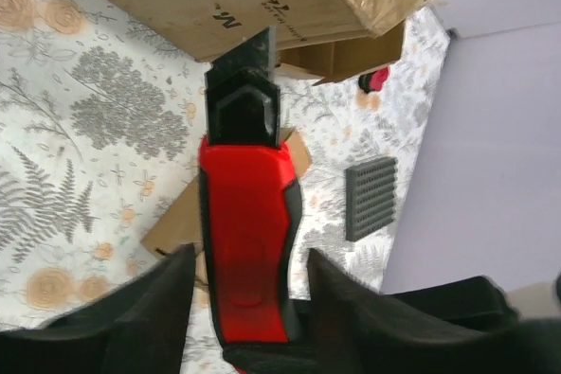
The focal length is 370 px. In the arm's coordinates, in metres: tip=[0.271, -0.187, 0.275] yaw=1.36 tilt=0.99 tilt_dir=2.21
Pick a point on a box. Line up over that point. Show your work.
Box: at (176, 228)
Where the gripper would land: (51, 189)
Offset right in the image ≈ 0.101 m
Offset up in the image ≈ -0.045 m
Image right, in the arm's axes = (cos(yaw), sin(yaw)) = (cos(1.36), sin(1.36)) = (0.209, 0.978)
Image up, in the arm's axes = (-sin(yaw), cos(yaw)) = (-0.978, 0.209)
Move = offset right * image right + offset up * image up = 0.101 * (0.209, 0.978) + (-0.045) * (-0.978, 0.209) = (0.065, 0.089) m
Goal = tip + move = (0.271, -0.187) + (0.065, 0.089) = (0.336, -0.098) m
Distance to move = sqrt(0.065^2 + 0.089^2) = 0.110 m
Lined up already (within 0.02 m)? 0.110 >= 0.02, so no
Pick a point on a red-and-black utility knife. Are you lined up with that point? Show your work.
Red-and-black utility knife: at (249, 193)
Where the gripper would land: (51, 189)
Offset right in the image ≈ -0.025 m, after correcting for the viewing angle (in raw pixels, the point is right of the landing spot)
Offset up in the image ≈ 0.030 m
Image right, in the arm's axes = (cos(yaw), sin(yaw)) = (cos(1.36), sin(1.36)) = (0.209, 0.978)
Image up, in the arm's axes = (-sin(yaw), cos(yaw)) = (-0.978, 0.209)
Move = offset right * image right + offset up * image up = -0.025 * (0.209, 0.978) + 0.030 * (-0.978, 0.209) = (-0.035, -0.018) m
Goal = tip + move = (0.271, -0.187) + (-0.035, -0.018) = (0.236, -0.205) m
Distance to move = sqrt((-0.035)^2 + (-0.018)^2) = 0.039 m
Lined up (within 0.02 m)? 0.039 >= 0.02, so no
